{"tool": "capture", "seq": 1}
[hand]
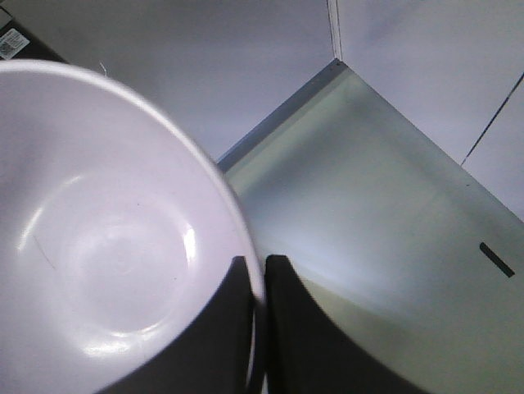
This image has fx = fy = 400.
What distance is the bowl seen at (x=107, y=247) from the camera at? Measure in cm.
15.8 centimetres
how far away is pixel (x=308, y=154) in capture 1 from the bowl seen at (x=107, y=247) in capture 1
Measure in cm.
106.3 centimetres
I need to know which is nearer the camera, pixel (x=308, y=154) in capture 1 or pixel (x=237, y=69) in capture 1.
pixel (x=237, y=69) in capture 1
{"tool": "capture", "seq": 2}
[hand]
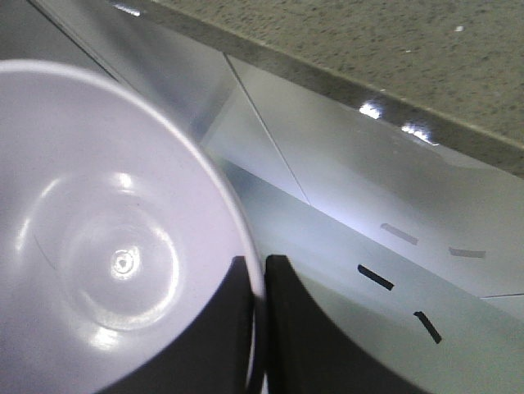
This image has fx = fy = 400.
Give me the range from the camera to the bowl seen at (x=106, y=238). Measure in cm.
15.9 centimetres
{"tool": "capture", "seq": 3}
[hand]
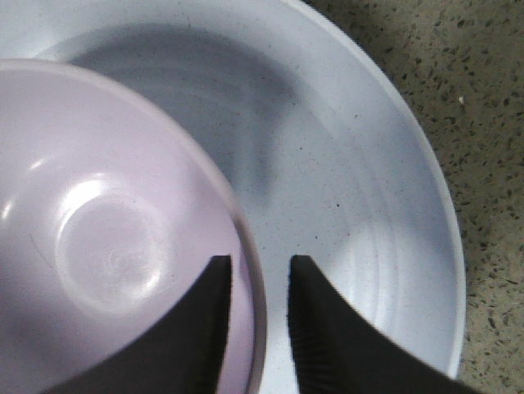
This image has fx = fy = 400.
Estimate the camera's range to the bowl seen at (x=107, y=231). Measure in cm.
16.3 centimetres
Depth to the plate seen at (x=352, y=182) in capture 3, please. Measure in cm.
14.7 centimetres
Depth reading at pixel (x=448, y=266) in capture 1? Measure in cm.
104.2 centimetres
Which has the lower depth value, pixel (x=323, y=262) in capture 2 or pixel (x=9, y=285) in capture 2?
pixel (x=9, y=285) in capture 2
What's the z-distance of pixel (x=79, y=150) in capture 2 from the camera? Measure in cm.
14.4 centimetres
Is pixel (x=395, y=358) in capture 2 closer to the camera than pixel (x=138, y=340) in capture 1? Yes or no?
no
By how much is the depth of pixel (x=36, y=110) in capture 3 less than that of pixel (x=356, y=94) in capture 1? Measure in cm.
109.4 centimetres
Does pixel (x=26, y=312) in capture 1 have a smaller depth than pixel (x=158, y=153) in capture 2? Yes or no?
no
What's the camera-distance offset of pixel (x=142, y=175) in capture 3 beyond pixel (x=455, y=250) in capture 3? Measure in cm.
2.2 centimetres
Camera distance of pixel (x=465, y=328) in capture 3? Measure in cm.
15.8 centimetres
